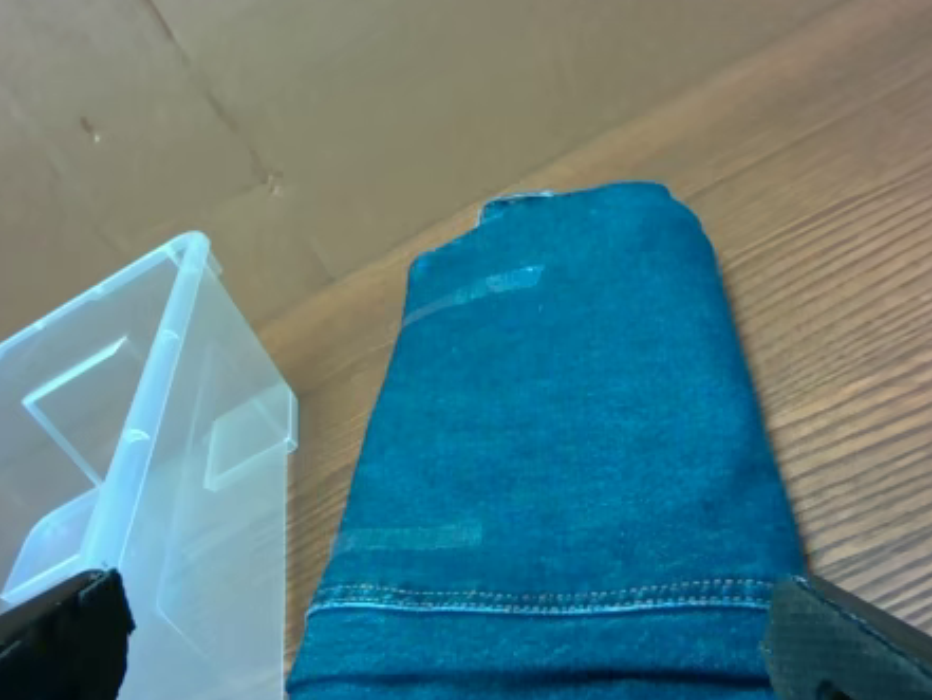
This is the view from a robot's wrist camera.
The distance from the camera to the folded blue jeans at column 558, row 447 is 278 millimetres.
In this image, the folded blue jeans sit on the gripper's right.
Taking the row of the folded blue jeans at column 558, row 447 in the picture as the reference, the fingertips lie below it.
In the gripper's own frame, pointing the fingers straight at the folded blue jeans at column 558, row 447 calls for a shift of 45 millimetres right and 77 millimetres down.
